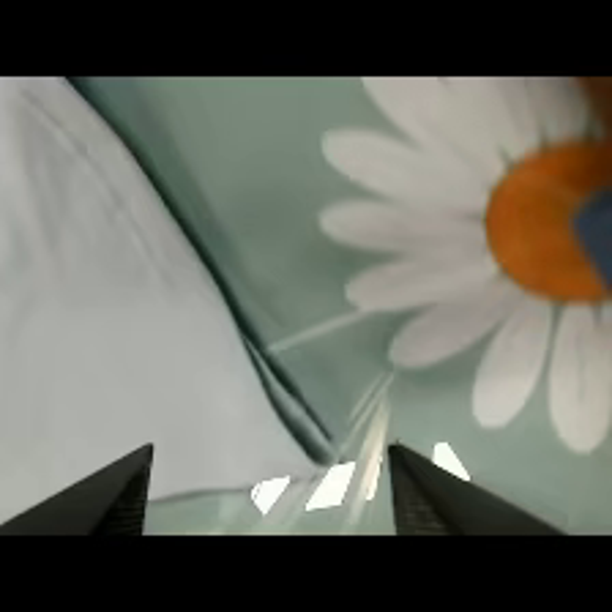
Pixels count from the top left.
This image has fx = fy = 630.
What depth would a depth sensor at the camera report for the point at 290,121?
Depth: 16.2 cm.
Find the distance between the point at 269,198 and the point at 310,342.
Around 4.8 cm.
I'm wondering how far the point at 290,121 is from the point at 362,449.
Roughly 11.0 cm in a straight line.
Tell me how far into the scene the point at 181,184 sits, measured from the camera.
About 19.0 cm.
So how far is the point at 280,211 from the point at 181,184?
Close to 3.4 cm.
